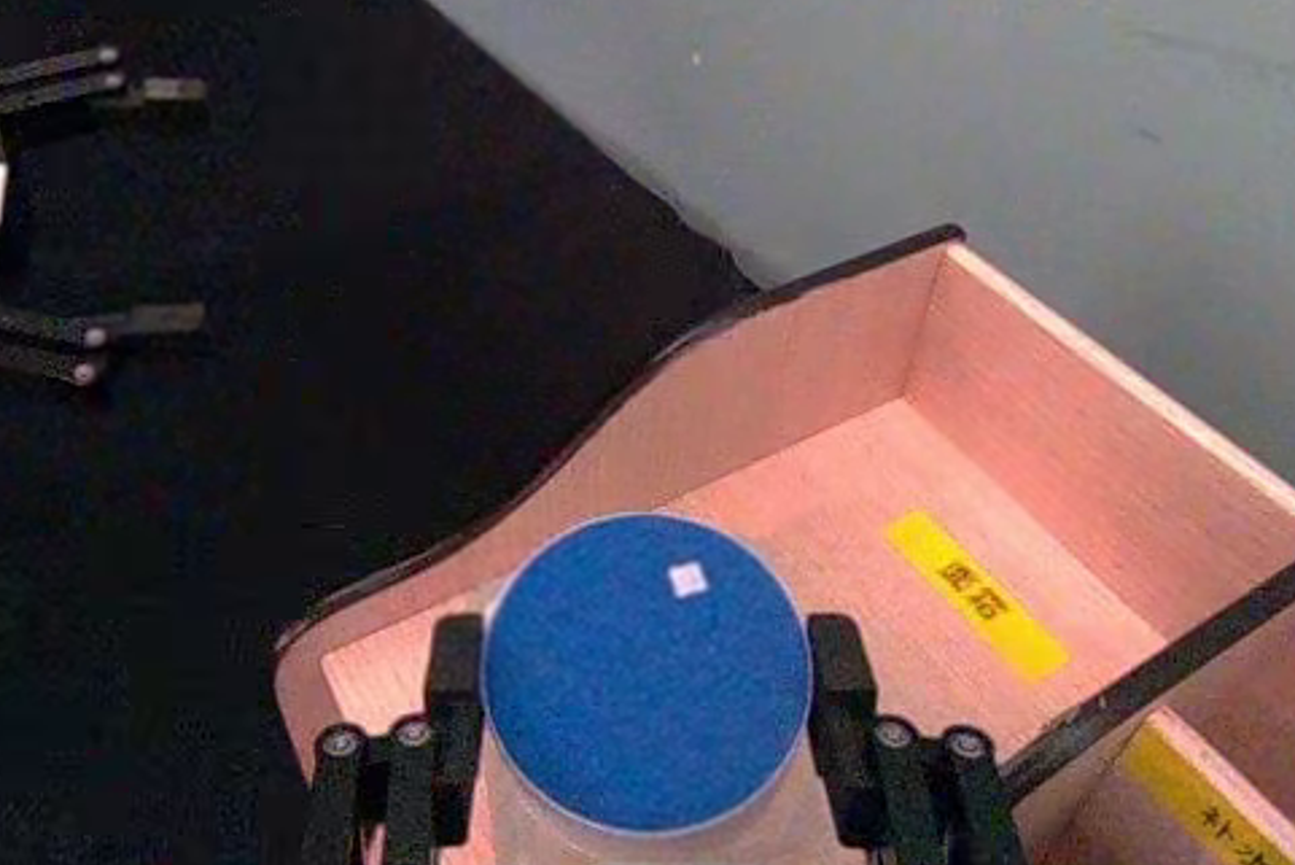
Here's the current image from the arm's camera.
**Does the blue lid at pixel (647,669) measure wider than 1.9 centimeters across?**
Yep

